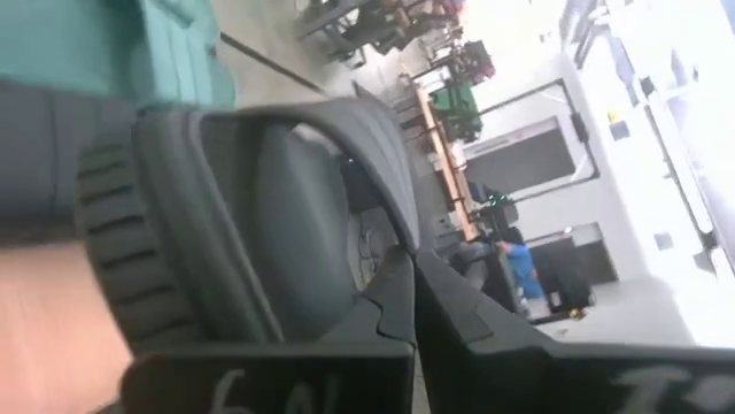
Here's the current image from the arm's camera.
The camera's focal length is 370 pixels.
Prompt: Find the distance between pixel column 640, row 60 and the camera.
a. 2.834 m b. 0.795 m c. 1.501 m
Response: a. 2.834 m

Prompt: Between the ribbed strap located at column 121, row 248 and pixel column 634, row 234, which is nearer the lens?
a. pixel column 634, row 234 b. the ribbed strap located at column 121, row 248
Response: b. the ribbed strap located at column 121, row 248

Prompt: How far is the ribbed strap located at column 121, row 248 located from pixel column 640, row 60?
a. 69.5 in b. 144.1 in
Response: b. 144.1 in

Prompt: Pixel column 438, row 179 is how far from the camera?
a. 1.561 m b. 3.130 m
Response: b. 3.130 m

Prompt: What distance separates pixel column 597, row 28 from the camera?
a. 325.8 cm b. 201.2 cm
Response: a. 325.8 cm

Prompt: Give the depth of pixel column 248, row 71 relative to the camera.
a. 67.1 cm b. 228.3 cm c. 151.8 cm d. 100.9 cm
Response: b. 228.3 cm

